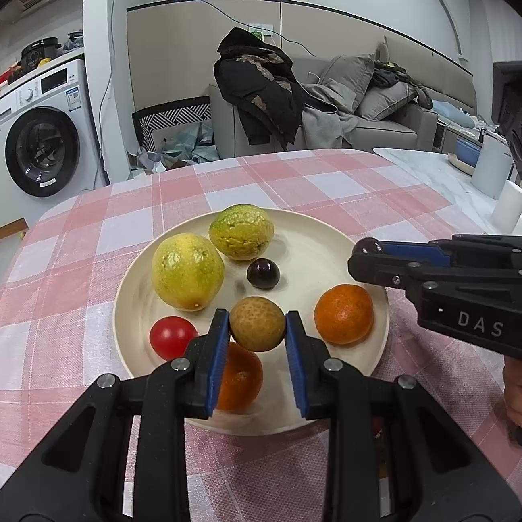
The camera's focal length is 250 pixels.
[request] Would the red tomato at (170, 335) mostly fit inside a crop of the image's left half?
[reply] yes
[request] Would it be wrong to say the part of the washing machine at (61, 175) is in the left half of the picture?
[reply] no
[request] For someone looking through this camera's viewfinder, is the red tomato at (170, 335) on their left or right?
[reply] left
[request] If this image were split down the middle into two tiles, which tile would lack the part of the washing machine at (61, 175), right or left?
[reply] right
